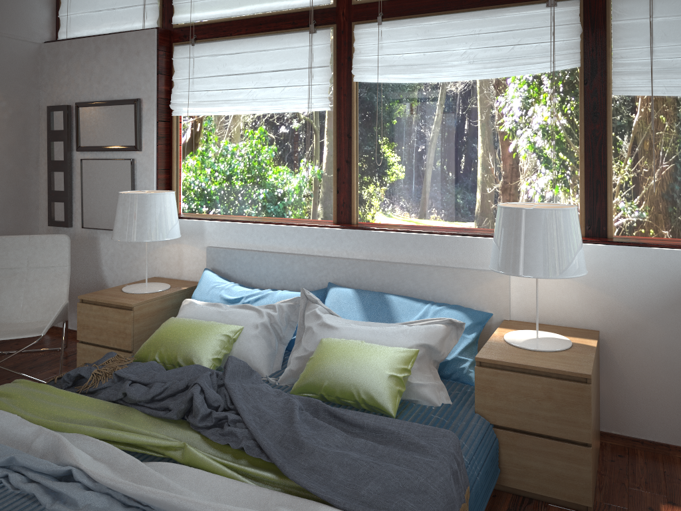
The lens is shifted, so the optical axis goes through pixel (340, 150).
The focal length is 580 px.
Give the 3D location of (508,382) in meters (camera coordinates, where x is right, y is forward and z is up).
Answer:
(0.65, 2.25, -0.90)

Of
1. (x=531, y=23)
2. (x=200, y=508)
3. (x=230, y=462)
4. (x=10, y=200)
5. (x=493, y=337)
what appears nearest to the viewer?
(x=200, y=508)

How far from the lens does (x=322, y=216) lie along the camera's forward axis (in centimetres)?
350

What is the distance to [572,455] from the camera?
2142 mm

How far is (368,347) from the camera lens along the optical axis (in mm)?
2433

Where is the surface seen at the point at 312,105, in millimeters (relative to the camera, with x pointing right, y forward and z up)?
(-166, 3498, 269)

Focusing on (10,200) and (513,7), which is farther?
(10,200)

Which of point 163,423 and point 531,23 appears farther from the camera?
point 531,23

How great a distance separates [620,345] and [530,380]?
2.30 ft

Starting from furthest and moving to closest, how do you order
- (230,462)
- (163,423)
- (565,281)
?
(565,281) → (163,423) → (230,462)

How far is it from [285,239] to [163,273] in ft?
3.27

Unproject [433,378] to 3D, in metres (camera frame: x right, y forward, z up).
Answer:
(0.40, 2.49, -0.98)

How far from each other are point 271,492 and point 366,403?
27.8 inches

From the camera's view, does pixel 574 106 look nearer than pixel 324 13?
Yes

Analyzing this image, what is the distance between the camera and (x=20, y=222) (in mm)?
4313

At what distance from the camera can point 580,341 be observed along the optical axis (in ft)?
8.21

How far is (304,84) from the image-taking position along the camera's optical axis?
3.53 meters

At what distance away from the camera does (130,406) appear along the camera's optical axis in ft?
7.17

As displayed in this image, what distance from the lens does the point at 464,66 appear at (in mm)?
3066

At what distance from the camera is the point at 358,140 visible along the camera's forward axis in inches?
134

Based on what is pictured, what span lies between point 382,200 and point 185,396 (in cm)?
163

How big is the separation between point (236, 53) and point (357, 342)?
207 centimetres

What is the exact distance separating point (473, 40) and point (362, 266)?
136 centimetres
